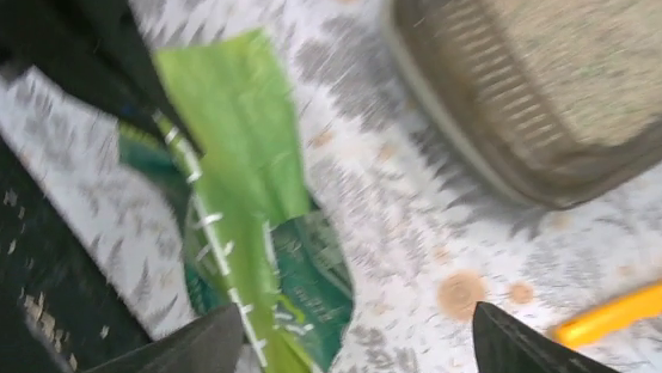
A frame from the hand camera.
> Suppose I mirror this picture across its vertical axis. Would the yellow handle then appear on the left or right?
left
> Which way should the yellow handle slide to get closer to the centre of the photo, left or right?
left
